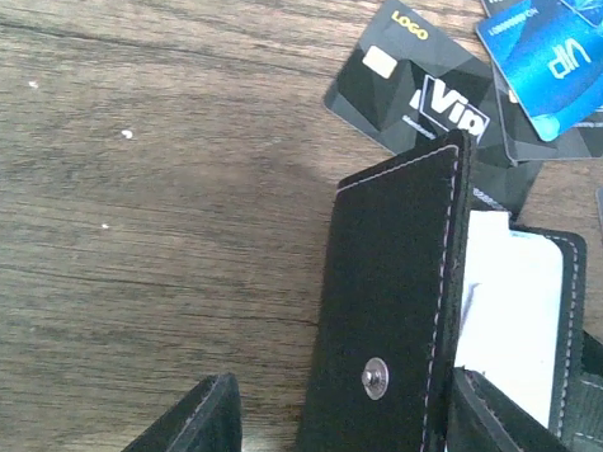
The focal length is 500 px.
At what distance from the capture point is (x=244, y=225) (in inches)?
6.40

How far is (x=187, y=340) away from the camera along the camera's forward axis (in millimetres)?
155

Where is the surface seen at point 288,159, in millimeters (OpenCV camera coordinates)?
(-4, -22, 168)

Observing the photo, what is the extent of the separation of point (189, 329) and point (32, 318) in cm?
4.4

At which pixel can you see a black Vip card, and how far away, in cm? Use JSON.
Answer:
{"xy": [420, 103], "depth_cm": 18.1}

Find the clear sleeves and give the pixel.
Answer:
(514,306)

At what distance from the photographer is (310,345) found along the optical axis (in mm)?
162

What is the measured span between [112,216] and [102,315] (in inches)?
1.16

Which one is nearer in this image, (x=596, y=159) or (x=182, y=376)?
(x=182, y=376)

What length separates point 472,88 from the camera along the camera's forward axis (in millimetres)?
186

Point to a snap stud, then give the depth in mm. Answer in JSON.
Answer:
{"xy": [375, 377], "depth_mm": 107}

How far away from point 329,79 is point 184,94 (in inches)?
1.96

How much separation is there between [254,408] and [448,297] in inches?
3.48

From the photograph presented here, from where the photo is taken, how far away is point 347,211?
13.8cm

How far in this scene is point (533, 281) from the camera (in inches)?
5.49

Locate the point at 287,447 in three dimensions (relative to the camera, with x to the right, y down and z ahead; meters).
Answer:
(-0.004, 0.069, 0.156)

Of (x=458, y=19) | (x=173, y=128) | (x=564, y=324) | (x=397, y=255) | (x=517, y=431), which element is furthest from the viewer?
(x=458, y=19)

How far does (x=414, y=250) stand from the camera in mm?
102

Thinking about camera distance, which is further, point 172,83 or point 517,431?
point 172,83

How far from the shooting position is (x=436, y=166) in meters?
0.102
